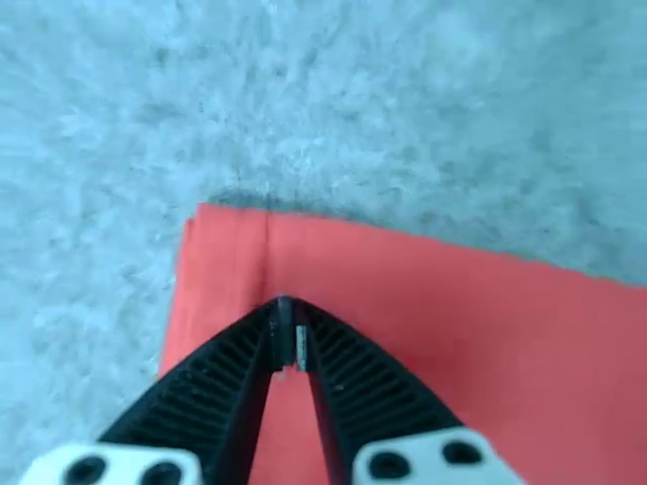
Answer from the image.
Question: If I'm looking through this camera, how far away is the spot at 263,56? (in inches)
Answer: 4.3 inches

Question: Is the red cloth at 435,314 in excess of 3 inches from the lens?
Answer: Yes

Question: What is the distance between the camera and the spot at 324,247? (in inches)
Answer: 4.8 inches

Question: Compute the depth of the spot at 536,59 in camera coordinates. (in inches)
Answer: 4.5 inches

